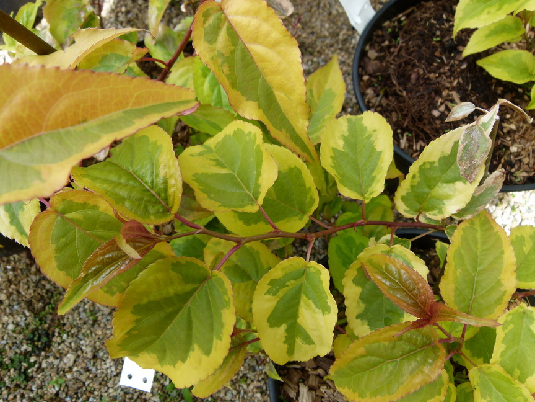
Before I do anything, I need to know how wide the green and yellow leaf @ (176, 320) is. Answer in metres. Round it. Digits only. 0.06
the depth at the green and yellow leaf @ (176, 320) in metres? Round it. Digits only. 0.27
Say the depth of the white plant tag in soil @ (136, 376). Answer in metres. Round it. Digits only. 0.38
